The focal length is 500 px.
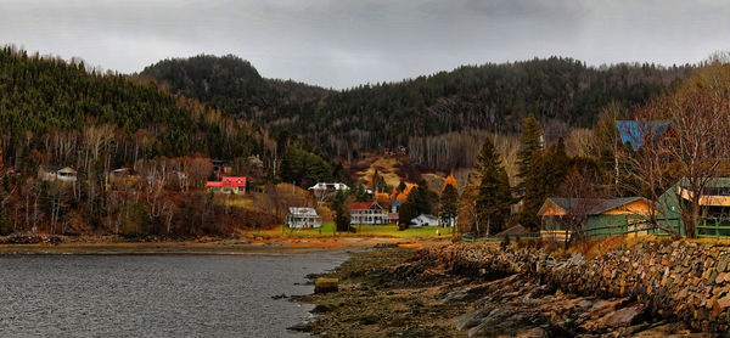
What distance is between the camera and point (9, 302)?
34.2m

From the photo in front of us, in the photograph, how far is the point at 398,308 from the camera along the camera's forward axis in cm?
2770

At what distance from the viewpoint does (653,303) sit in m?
17.6

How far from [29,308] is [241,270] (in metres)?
23.8

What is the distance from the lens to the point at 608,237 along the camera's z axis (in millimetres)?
25578

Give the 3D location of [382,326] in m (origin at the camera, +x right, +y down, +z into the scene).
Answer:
(0.81, 7.24, 23.16)

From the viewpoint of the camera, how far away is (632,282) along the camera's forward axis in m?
19.6

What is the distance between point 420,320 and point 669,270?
10.8m

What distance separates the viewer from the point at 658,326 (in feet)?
52.6

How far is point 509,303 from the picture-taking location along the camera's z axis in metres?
24.5

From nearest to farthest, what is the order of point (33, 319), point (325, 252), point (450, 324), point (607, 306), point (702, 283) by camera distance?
1. point (702, 283)
2. point (607, 306)
3. point (450, 324)
4. point (33, 319)
5. point (325, 252)

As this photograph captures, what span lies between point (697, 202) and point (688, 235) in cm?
160

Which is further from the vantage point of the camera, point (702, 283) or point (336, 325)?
point (336, 325)

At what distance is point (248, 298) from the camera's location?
35.9 metres

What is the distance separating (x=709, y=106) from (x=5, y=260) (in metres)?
72.8

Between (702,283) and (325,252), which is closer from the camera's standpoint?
(702,283)

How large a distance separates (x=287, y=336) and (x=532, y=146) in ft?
187

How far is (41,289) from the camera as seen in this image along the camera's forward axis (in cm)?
3953

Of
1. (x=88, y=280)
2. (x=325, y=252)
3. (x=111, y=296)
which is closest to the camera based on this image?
(x=111, y=296)

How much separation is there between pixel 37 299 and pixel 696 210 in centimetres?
3984

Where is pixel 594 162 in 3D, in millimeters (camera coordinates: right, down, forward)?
(25372, -740, 55719)

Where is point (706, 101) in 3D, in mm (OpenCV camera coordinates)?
(16781, -3320, 24766)
